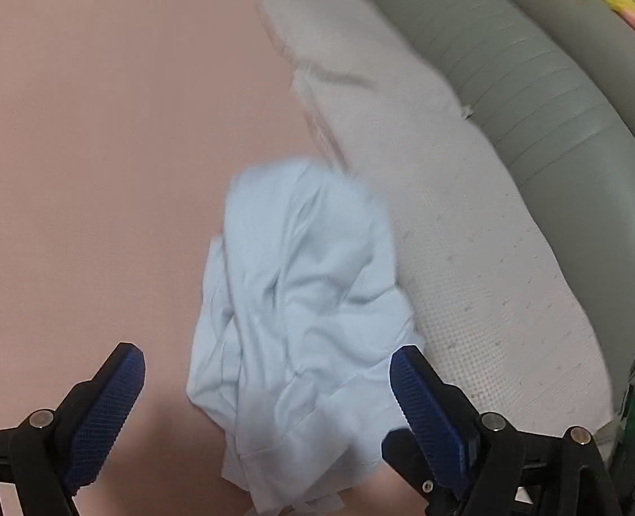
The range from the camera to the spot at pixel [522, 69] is 58.7 cm.
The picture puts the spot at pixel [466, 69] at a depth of 68.5 cm.
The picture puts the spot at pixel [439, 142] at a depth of 47.6 cm.
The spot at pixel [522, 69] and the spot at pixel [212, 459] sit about 83.9 cm from each other.
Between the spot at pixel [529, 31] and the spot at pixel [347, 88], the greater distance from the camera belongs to the spot at pixel [529, 31].
